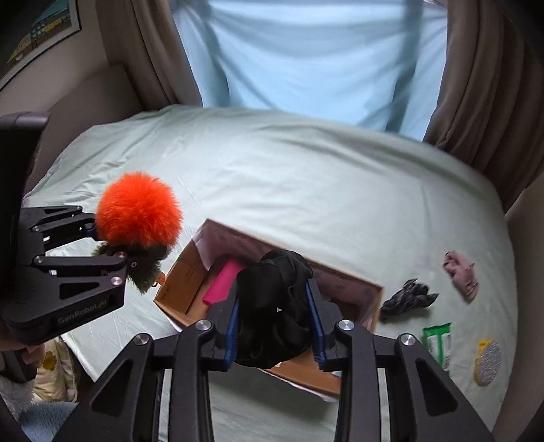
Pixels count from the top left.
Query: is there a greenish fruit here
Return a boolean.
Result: false
Query: Can you see a light blue sheer curtain? Return a boolean.
Result: true
